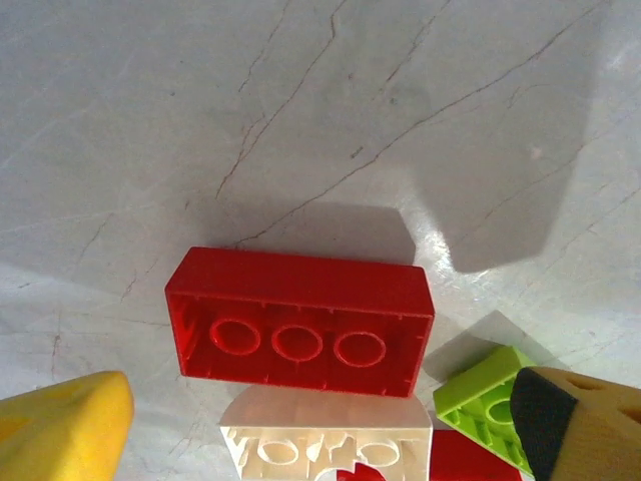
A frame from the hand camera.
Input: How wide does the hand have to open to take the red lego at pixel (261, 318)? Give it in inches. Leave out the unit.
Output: 1.4
